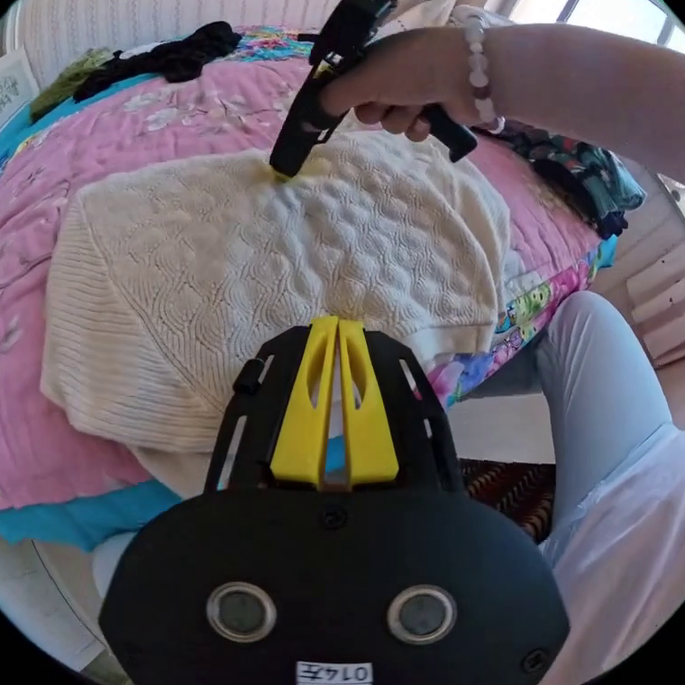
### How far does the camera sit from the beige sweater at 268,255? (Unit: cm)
Its depth is about 17.0 centimetres.

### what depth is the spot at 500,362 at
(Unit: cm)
I'd estimate 29.9 centimetres.

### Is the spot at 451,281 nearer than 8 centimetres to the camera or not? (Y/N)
N

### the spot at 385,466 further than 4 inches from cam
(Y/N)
N

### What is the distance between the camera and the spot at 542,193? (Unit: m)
0.366 metres, roughly.

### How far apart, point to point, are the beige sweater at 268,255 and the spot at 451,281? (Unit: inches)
Straight line: 6.0 inches.

